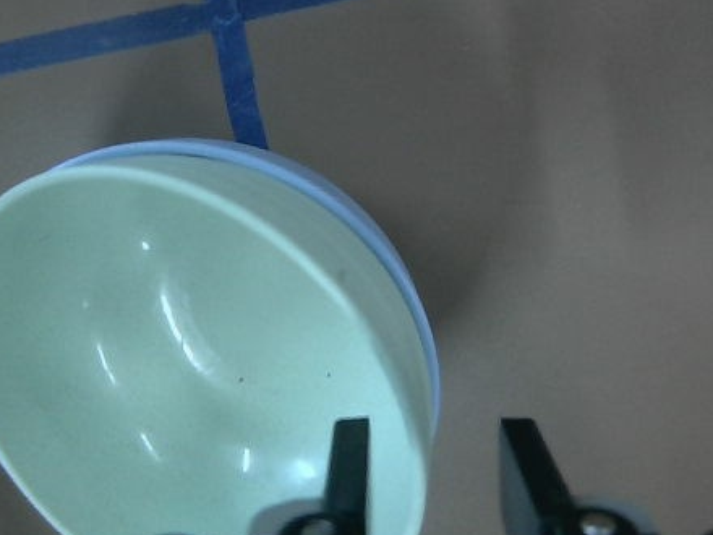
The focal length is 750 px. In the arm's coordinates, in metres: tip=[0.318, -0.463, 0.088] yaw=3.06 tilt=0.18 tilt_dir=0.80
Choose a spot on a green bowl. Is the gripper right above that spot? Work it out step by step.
Green bowl: pixel (164, 357)
Where the gripper would land: (440, 392)
Gap right in the image ≈ -0.091 m
Gap up in the image ≈ -0.015 m, ignoring height (the point only appears above the landing spot because of the viewpoint)
Image right, in the arm's axes = (cos(yaw), sin(yaw)) = (cos(3.06), sin(3.06)) = (-0.997, 0.082)
Image up, in the arm's axes = (-sin(yaw), cos(yaw)) = (-0.082, -0.997)
Move = gap right × image right + gap up × image up = -0.091 × (-0.997, 0.082) + (-0.015) × (-0.082, -0.997) = (0.092, 0.007) m
New position = tip + move = (0.318, -0.463) + (0.092, 0.007) = (0.410, -0.456) m
Distance to move = √(0.092² + 0.007²) = 0.092 m
Lined up (within 0.02 m)? 0.092 ≥ 0.02, so no
